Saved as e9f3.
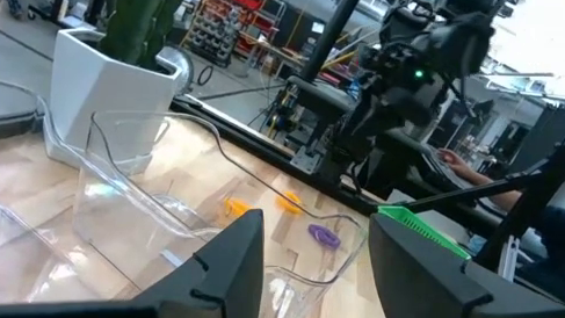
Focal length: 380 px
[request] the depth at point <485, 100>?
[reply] 3.80 m.
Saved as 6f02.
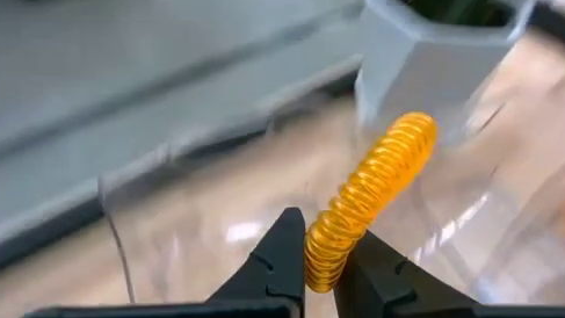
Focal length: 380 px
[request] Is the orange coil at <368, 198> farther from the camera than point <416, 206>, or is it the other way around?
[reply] Point <416, 206>.
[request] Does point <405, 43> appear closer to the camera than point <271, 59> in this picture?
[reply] Yes.
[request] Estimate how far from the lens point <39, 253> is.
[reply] 0.30 m.
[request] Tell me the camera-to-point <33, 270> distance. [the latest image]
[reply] 0.29 m.
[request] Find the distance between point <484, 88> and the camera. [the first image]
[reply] 3.80 m.
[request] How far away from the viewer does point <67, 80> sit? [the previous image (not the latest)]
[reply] 0.42 m.
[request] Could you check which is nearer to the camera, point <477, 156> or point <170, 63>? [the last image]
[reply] Point <477, 156>.
